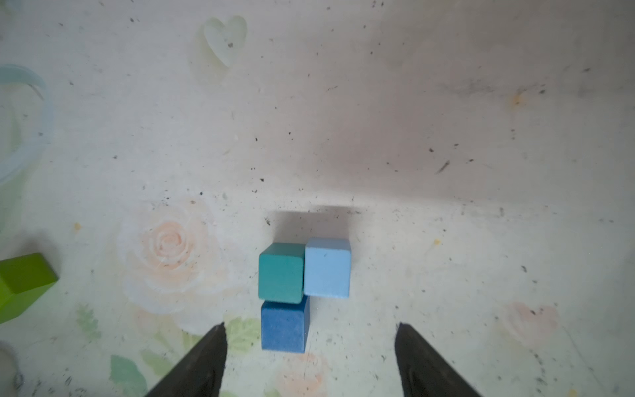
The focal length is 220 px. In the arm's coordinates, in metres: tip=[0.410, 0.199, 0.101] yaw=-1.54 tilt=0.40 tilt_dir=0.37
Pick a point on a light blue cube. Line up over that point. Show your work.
Light blue cube: pixel (327, 252)
Where the gripper would land: (320, 284)
Offset right in the picture ≈ 0.005 m
Offset up in the picture ≈ 0.020 m
Picture right, in the arm's axes = (cos(yaw), sin(yaw)) = (cos(-1.54), sin(-1.54)) = (0.031, -1.000)
Picture up, in the arm's axes = (-sin(yaw), cos(yaw)) = (1.000, 0.031)
Move = offset right × picture right + offset up × picture up = 0.005 × (0.031, -1.000) + 0.020 × (1.000, 0.031) = (0.020, -0.004) m
Target = tip + move = (0.410, 0.199) + (0.020, -0.004) = (0.430, 0.195) m
Distance to move = √(0.020² + (-0.004)²) = 0.02040 m
Lined up to begin with (within 0.02 m)? 0.02040 ≥ 0.02, so no
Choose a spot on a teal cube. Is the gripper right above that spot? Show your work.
Teal cube: pixel (281, 261)
Where the gripper would land: (320, 284)
Offset right in the picture ≈ -0.026 m
Offset up in the picture ≈ 0.015 m
Picture right, in the arm's axes = (cos(yaw), sin(yaw)) = (cos(-1.54), sin(-1.54)) = (0.031, -1.000)
Picture up, in the arm's axes = (-sin(yaw), cos(yaw)) = (1.000, 0.031)
Move = offset right × picture right + offset up × picture up = -0.026 × (0.031, -1.000) + 0.015 × (1.000, 0.031) = (0.014, 0.026) m
Target = tip + move = (0.410, 0.199) + (0.014, 0.026) = (0.424, 0.225) m
Distance to move = √(0.014² + 0.026²) = 0.030 m
Lined up (within 0.02 m)? 0.030 ≥ 0.02, so no
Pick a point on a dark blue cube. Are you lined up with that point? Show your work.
Dark blue cube: pixel (283, 317)
Where the gripper would land: (320, 284)
Offset right in the picture ≈ -0.025 m
Offset up in the picture ≈ -0.022 m
Picture right, in the arm's axes = (cos(yaw), sin(yaw)) = (cos(-1.54), sin(-1.54)) = (0.031, -1.000)
Picture up, in the arm's axes = (-sin(yaw), cos(yaw)) = (1.000, 0.031)
Move = offset right × picture right + offset up × picture up = -0.025 × (0.031, -1.000) + (-0.022) × (1.000, 0.031) = (-0.023, 0.024) m
Target = tip + move = (0.410, 0.199) + (-0.023, 0.024) = (0.387, 0.223) m
Distance to move = √((-0.023)² + 0.024²) = 0.033 m
Lined up (within 0.02 m)? 0.033 ≥ 0.02, so no
